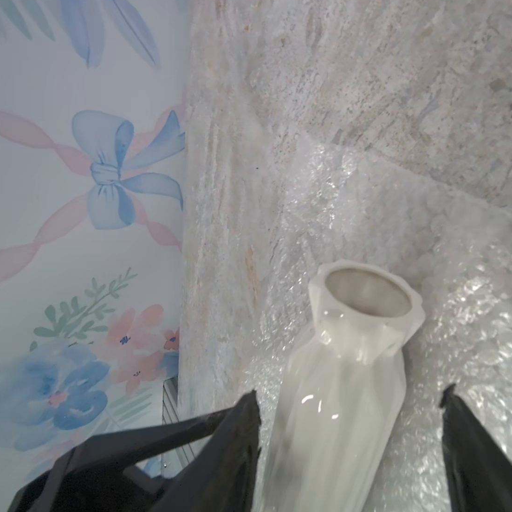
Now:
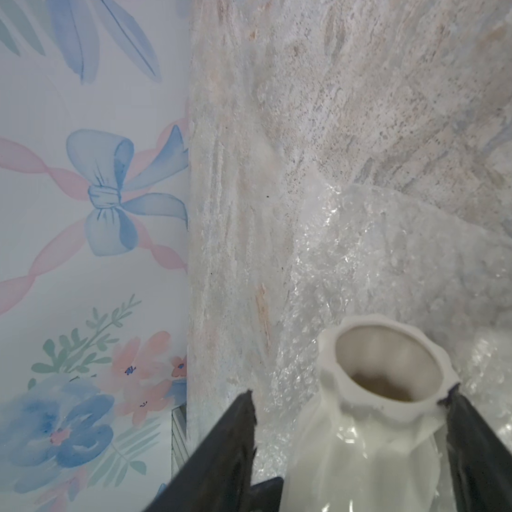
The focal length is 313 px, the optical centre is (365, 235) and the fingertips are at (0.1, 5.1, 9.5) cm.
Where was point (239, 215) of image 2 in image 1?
[232, 187]
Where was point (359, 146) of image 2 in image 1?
[331, 120]
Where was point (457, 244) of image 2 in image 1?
[404, 191]
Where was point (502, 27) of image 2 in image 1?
[430, 26]
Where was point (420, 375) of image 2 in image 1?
[383, 300]
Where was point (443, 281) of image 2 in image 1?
[397, 221]
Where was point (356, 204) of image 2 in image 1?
[334, 162]
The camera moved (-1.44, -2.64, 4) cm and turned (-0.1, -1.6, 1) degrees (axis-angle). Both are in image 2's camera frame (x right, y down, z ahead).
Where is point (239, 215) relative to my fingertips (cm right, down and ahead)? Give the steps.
Same point in image 1: (232, 187)
Lens distortion: small, but non-square pixels can throw off triangulation
Depth by eye ≈ 27.4 cm
Right of the camera ≈ -11.0 cm
Down from the camera ≈ -1.6 cm
From the fingertips = (right, down, depth) - fingertips = (-11.0, -1.6, 27.4) - (0.1, 5.1, 9.5) = (-11.1, -6.7, 17.9) cm
Would the fingertips close on that exact spot? no
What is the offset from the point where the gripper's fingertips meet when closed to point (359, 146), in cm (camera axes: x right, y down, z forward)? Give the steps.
Same point in image 1: (331, 120)
Lens distortion: small, but non-square pixels can throw off triangulation
Depth by eye ≈ 16.4 cm
Right of the camera ≈ -0.3 cm
Down from the camera ≈ -4.4 cm
From the fingertips = (right, down, depth) - fingertips = (-0.3, -4.4, 16.4) - (0.1, 5.1, 9.5) = (-0.4, -9.5, 6.9) cm
Would the fingertips close on that exact spot? no
